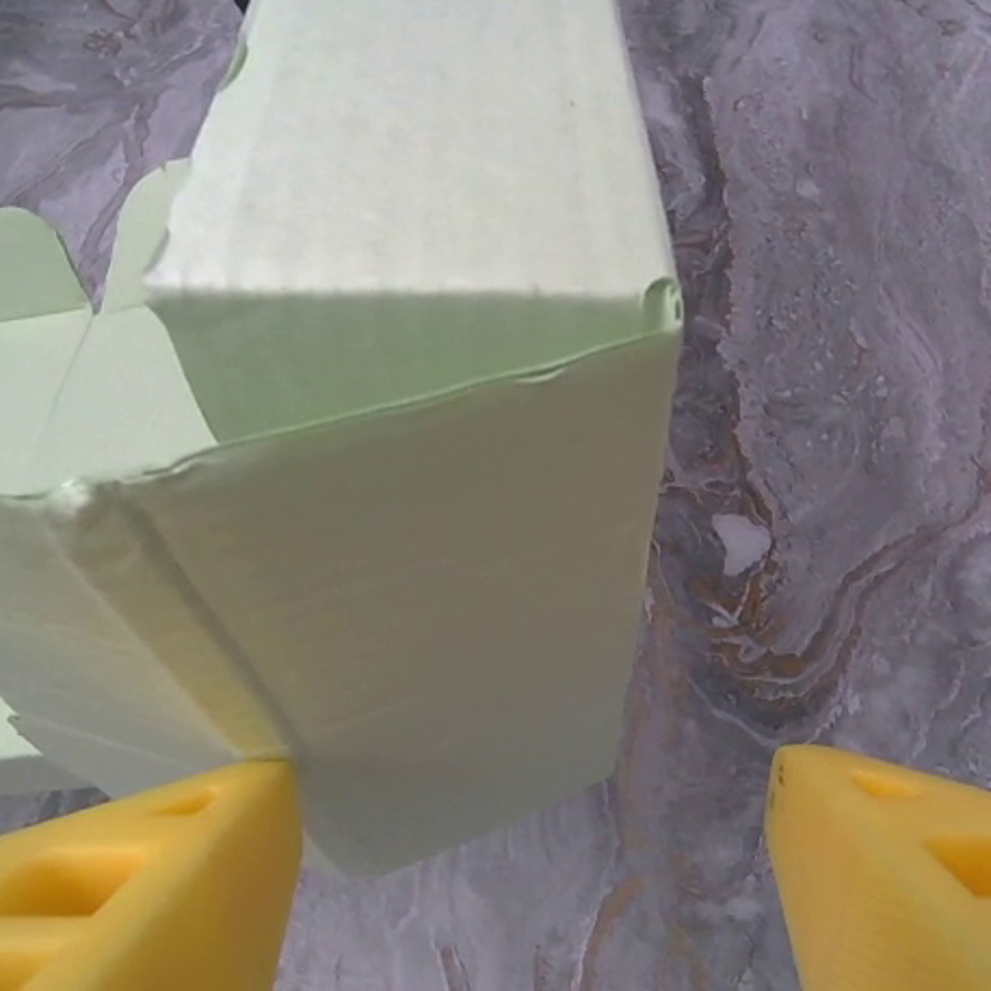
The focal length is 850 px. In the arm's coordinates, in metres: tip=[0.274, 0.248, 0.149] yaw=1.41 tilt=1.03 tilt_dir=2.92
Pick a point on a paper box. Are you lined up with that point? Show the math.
Paper box: pixel (310, 505)
Going straight down, the gripper lands at: (484, 925)
Error right in the picture ~ -0.020 m
Error up in the picture ~ 0.013 m
Picture right, in the arm's axes = (cos(yaw), sin(yaw)) = (cos(1.41), sin(1.41)) = (0.160, 0.987)
Picture up, in the arm's axes = (-sin(yaw), cos(yaw)) = (-0.987, 0.160)
Move = error right * picture right + error up * picture up = -0.020 * (0.160, 0.987) + 0.013 * (-0.987, 0.160) = (-0.016, -0.018) m
Goal = tip + move = (0.274, 0.248) + (-0.016, -0.018) = (0.258, 0.230) m
Length of the move = sqrt((-0.016)**2 + (-0.018)**2) = 0.024 m
Lined up (within 0.02 m)? 0.024 >= 0.02, so no
